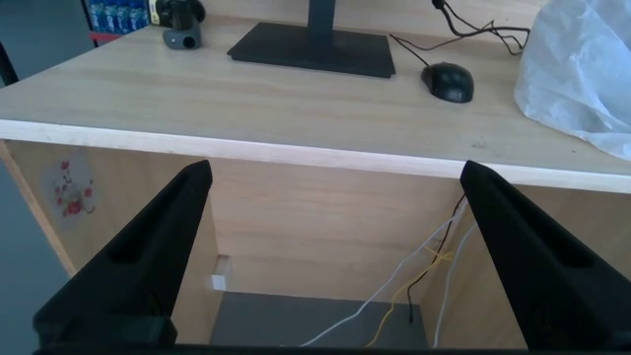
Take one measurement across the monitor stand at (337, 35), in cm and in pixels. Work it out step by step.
Actual size ≈ 21.3 cm
Opposite edges: (255, 26), (388, 42)
Size in the image = √((388 - 255)² + (42 - 26)²) = 134 px
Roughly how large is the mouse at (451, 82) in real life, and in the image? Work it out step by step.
Actual size ≈ 6.3 cm
Opposite edges: (421, 77), (473, 86)
Size in the image = √((473 - 421)² + (86 - 77)²) = 53 px
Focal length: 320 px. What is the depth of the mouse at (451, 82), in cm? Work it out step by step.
Distance = focal length · actual size / size in the image = 320 · 6.3 / 53 = 38.0 cm
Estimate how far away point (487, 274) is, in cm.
75.7
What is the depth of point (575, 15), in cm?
32.9
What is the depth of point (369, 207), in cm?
88.5
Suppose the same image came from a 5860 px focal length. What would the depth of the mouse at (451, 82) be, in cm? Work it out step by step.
Distance = focal length · actual size / size in the image = 5860 · 6.3 / 53 = 696.6 cm
